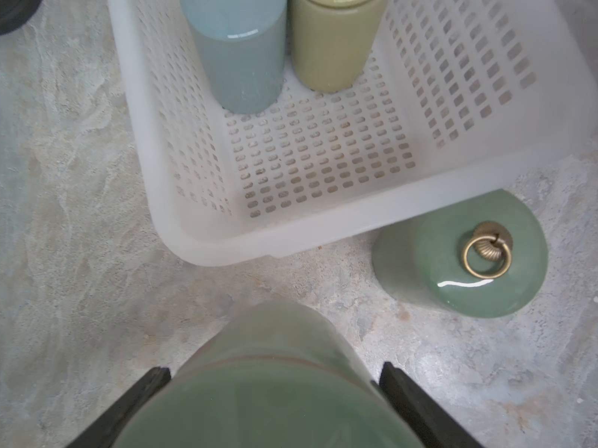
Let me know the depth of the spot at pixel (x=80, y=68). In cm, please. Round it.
27 cm

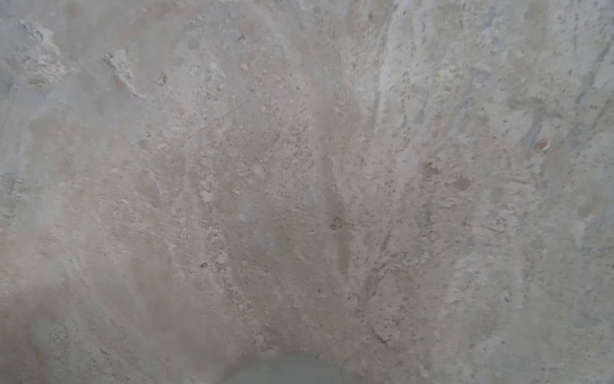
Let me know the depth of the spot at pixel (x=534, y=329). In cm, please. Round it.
16 cm

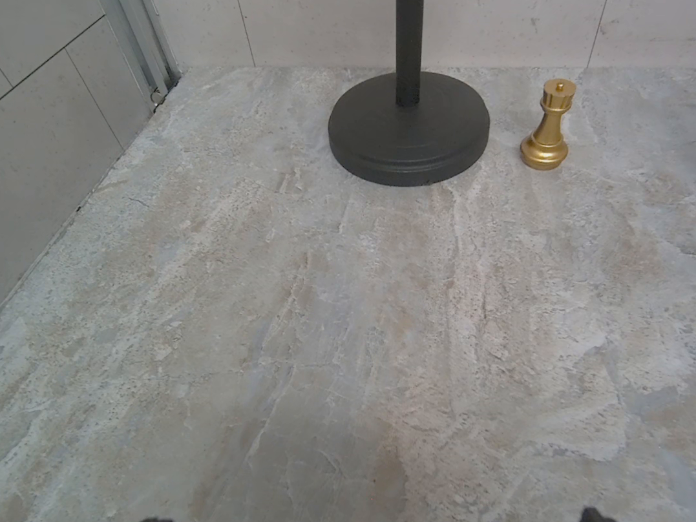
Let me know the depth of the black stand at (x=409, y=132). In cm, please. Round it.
28 cm

